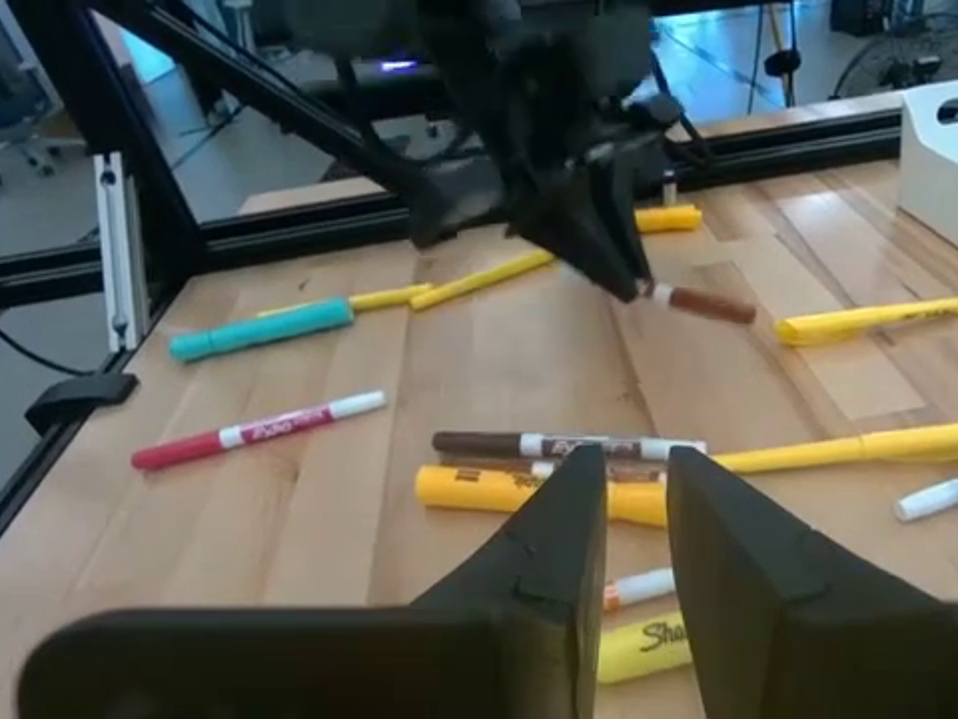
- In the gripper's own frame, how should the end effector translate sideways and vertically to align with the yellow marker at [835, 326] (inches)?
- Right by 5.3 inches; down by 2.1 inches
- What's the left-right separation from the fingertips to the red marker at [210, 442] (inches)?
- Left by 8.3 inches
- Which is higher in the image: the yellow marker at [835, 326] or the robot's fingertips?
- The yellow marker at [835, 326]
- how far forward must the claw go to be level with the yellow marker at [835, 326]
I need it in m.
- 0.254 meters
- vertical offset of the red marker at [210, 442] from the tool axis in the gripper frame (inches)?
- Down by 4.2 inches
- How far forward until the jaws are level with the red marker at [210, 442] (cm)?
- 21.5 centimeters
